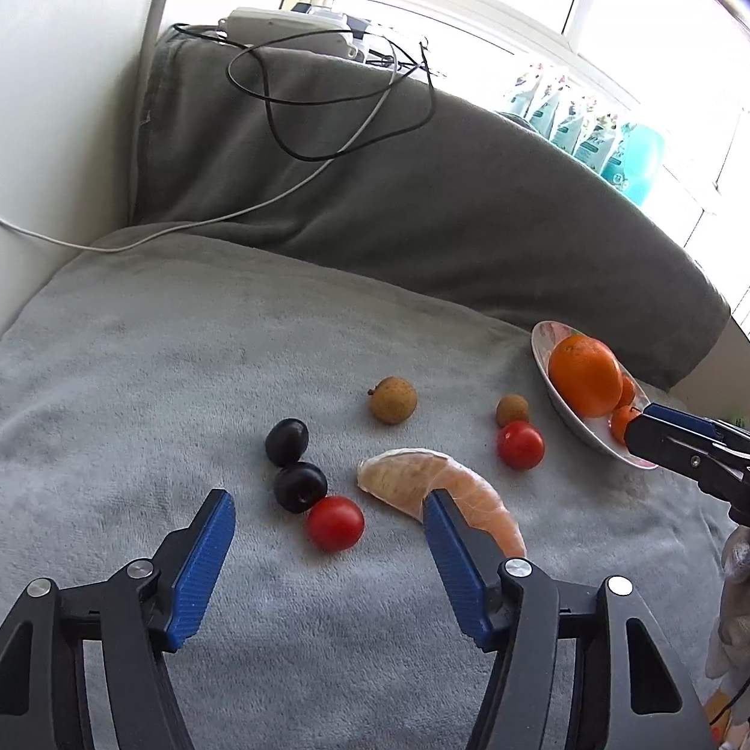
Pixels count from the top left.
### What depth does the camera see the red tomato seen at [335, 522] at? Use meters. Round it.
0.15 m

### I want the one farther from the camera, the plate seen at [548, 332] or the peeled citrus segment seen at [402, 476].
the plate

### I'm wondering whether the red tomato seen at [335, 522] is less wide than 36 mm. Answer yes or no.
yes

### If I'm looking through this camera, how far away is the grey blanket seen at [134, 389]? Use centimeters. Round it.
18 cm

